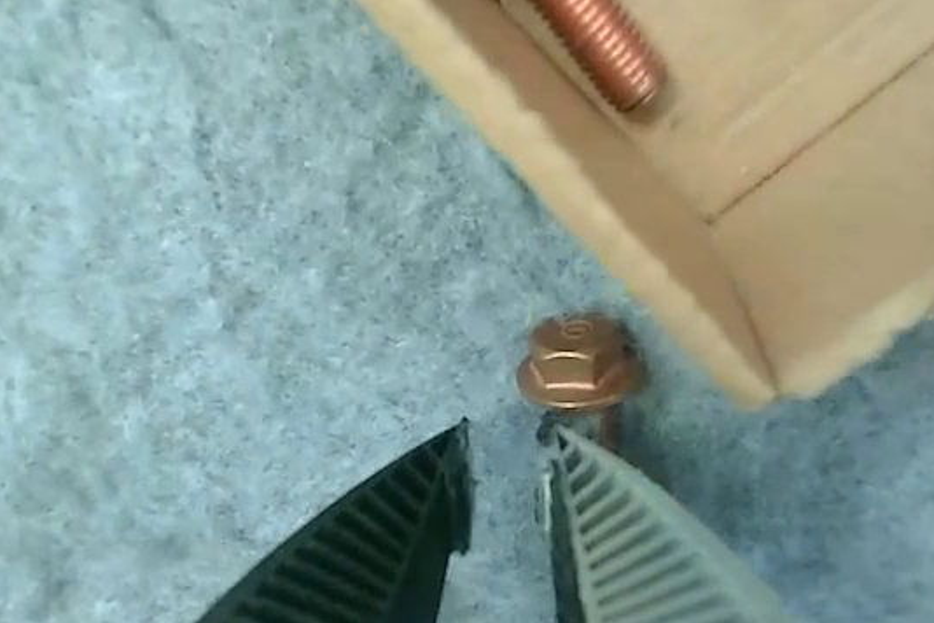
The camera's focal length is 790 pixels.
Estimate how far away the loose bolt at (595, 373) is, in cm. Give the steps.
True span: about 1.9 cm
Edges: (530, 334), (631, 395)
Span in the image = sqrt((631 - 530)^2 + (395 - 334)^2) = 118 px
Distance = focal length * true span / span in the image = 790 * 1.9 / 118 = 12.7 cm
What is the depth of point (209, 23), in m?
0.12
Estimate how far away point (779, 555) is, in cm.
15.4
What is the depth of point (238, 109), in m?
0.13
